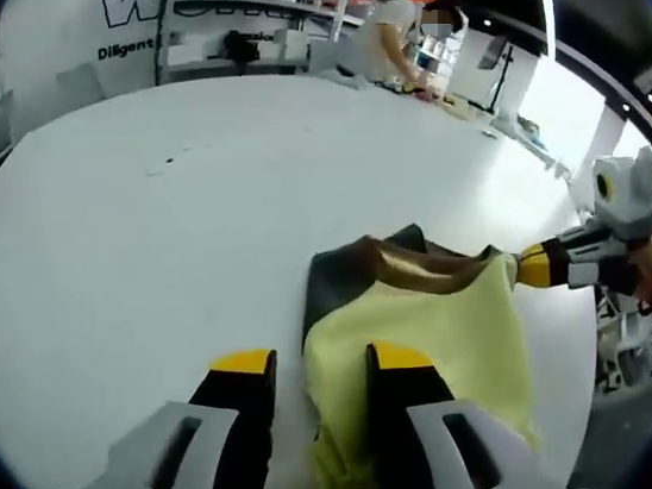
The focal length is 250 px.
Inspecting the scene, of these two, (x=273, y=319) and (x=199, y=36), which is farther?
(x=199, y=36)

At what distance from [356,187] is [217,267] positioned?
7.40 inches

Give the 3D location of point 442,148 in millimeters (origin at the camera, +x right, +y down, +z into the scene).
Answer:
(273, -223, 517)

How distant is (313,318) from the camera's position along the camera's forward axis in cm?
15.0

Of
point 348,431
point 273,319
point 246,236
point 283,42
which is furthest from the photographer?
point 283,42

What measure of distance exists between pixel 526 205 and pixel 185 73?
239.8 cm

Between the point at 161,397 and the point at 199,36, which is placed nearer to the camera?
the point at 161,397

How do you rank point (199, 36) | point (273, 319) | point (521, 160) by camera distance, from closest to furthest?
1. point (273, 319)
2. point (521, 160)
3. point (199, 36)

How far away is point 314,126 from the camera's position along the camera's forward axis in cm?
41.9

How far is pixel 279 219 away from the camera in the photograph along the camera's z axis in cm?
22.7

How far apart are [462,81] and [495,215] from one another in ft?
15.791

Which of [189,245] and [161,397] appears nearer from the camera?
[161,397]

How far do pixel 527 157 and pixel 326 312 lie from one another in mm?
1425

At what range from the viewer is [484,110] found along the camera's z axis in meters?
1.439

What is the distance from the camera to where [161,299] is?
146 millimetres

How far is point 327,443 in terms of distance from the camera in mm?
94

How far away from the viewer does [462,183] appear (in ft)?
1.281

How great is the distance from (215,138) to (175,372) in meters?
0.319

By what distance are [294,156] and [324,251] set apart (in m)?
0.171

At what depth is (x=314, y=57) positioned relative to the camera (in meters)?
1.714

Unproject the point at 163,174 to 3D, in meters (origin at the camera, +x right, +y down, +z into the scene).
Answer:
(-0.188, -0.080, 0.241)

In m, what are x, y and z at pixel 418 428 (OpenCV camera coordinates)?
(0.026, 0.052, 0.054)

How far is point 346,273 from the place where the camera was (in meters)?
0.176
